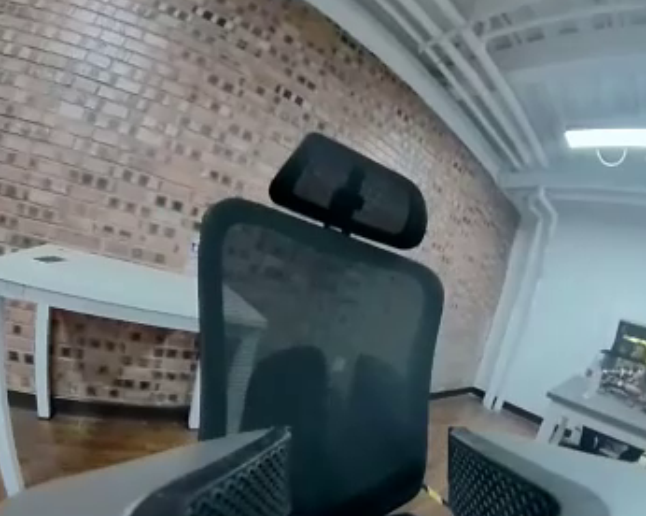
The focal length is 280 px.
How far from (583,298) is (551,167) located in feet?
4.52

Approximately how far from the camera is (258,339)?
0.41 m

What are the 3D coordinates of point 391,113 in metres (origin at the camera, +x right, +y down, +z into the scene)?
(0.425, -0.969, 1.754)

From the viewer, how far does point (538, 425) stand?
203.5cm

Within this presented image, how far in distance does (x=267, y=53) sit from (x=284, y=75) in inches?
5.62

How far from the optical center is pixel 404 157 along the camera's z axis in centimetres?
185.5

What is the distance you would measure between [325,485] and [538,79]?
2487 millimetres

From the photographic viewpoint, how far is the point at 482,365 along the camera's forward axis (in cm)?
281.1

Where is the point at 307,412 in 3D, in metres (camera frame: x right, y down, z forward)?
(-0.030, 0.238, 0.399)

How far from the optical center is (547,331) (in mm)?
2312

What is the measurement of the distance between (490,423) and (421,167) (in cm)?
230.4

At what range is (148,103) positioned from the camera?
107.0 cm

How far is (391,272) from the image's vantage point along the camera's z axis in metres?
0.57

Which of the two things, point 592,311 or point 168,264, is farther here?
point 592,311

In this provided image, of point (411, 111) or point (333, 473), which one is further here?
point (411, 111)

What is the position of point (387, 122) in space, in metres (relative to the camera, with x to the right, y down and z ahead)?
(0.398, -0.893, 1.744)

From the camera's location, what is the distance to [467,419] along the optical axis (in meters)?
2.04

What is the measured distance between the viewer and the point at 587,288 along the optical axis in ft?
6.96

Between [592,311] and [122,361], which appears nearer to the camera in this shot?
[122,361]

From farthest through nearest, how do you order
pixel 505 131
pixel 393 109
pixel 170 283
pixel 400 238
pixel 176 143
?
pixel 505 131, pixel 393 109, pixel 176 143, pixel 170 283, pixel 400 238

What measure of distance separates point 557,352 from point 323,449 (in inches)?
120.21

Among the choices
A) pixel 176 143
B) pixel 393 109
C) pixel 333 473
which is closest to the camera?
pixel 333 473

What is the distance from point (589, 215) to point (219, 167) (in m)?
3.44
